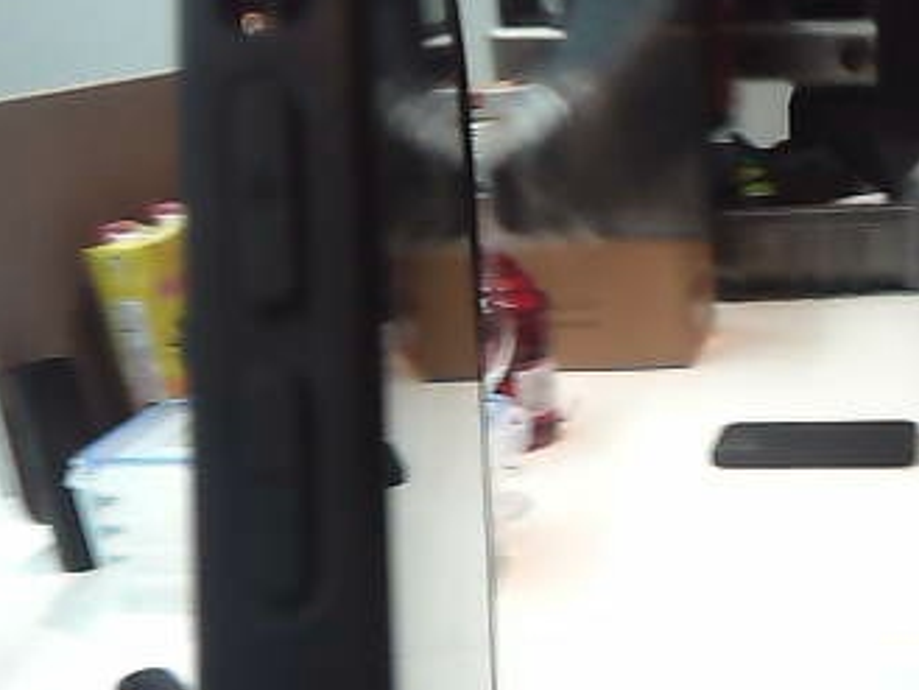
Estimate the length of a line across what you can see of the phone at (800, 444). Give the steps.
Real size ≈ 16.0 cm
Edges: (716, 444), (917, 444)
Size in pixels = 917 − 716 = 201 px
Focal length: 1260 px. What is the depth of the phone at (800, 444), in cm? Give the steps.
Depth = focal length × real size / size in pixels = 1260 × 16.0 / 201 = 100.3 cm
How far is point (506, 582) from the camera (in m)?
0.88
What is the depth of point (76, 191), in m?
1.03
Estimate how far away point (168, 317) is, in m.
1.03
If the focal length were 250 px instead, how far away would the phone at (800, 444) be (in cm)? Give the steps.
Depth = focal length × real size / size in pixels = 250 × 16.0 / 201 = 19.9 cm
